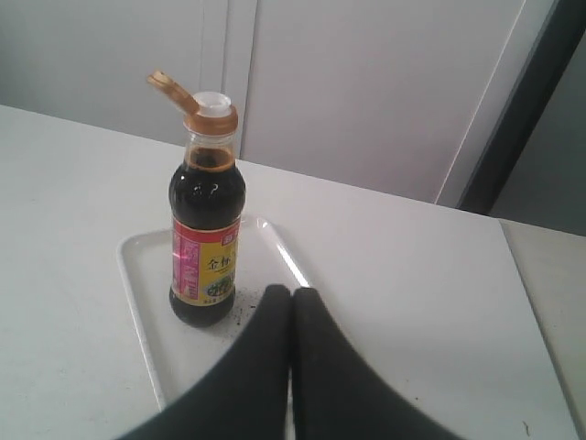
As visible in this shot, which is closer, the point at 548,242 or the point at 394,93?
the point at 548,242

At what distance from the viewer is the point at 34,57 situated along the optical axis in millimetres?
1208

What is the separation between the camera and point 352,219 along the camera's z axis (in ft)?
2.135

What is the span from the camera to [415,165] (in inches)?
46.38

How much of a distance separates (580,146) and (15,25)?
4.539 feet

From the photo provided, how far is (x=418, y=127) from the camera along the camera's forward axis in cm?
111.7

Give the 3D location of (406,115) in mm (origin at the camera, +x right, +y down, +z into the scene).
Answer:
(279, -206, 1105)

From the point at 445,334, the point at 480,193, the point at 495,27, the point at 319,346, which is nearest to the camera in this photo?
the point at 319,346

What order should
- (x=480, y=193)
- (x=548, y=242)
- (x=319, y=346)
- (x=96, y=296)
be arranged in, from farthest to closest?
(x=480, y=193) → (x=548, y=242) → (x=96, y=296) → (x=319, y=346)

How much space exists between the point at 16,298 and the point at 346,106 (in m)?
0.849

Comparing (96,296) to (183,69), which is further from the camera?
(183,69)

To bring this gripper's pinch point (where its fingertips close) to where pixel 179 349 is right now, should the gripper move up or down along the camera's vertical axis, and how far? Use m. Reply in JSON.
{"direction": "down", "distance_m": 0.111}

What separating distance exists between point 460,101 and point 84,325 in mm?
931

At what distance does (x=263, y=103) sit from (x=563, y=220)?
781 millimetres

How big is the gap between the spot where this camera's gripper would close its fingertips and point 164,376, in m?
0.338

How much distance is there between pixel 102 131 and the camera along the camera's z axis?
738 mm

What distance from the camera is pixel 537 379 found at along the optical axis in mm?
474

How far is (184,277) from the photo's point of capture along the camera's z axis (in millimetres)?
417

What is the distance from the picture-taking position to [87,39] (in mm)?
1155

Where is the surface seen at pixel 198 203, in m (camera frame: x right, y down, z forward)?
(-0.076, 0.003, 0.366)

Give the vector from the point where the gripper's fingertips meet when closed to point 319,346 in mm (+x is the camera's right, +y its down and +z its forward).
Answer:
(6, -4, -34)

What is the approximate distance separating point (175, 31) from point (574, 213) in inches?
40.93

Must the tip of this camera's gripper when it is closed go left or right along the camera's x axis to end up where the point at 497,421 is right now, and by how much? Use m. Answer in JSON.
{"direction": "right", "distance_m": 0.194}

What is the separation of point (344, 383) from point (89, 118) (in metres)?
1.369

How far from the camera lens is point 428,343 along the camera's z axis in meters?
0.491

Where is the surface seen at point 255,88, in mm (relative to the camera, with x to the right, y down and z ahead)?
(-93, -284, 1147)

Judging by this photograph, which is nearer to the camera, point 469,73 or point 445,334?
point 445,334
